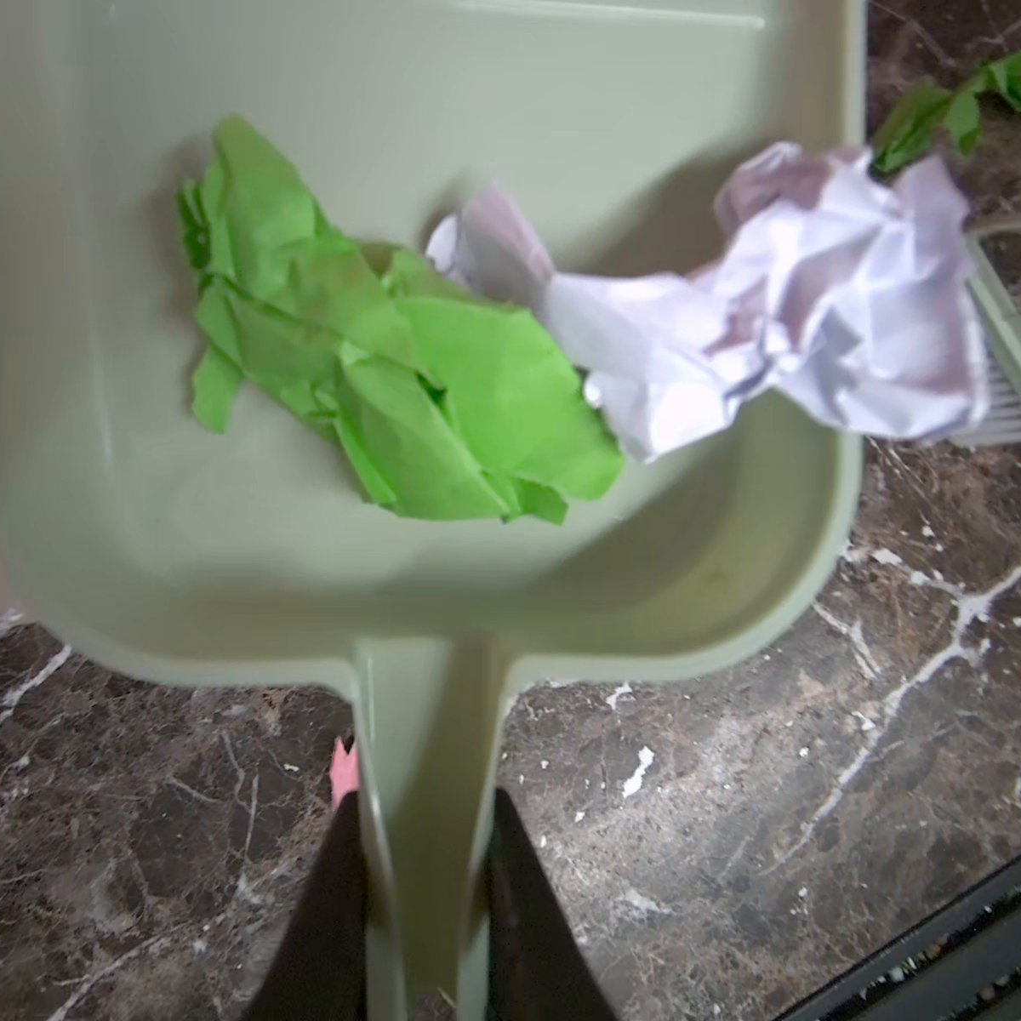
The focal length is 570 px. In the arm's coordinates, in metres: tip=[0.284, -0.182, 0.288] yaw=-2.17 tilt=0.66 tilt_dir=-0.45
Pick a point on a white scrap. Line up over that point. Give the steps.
White scrap: at (845, 301)
Going straight down, the gripper lands at: (421, 825)
Offset right in the picture ≈ 0.058 m
Offset up in the picture ≈ 0.069 m
Picture right, in the arm's axes = (cos(yaw), sin(yaw)) = (cos(-2.17), sin(-2.17)) = (-0.564, -0.826)
Picture up, in the arm's axes = (-sin(yaw), cos(yaw)) = (0.826, -0.564)
Move = offset right · picture right + offset up · picture up = 0.058 · (-0.564, -0.826) + 0.069 · (0.826, -0.564) = (0.024, -0.087) m
Target = tip + move = (0.284, -0.182) + (0.024, -0.087) = (0.308, -0.269) m
Distance to move = √(0.024² + (-0.087)²) = 0.090 m
Lined up already (within 0.02 m)? 0.090 ≥ 0.02, so no
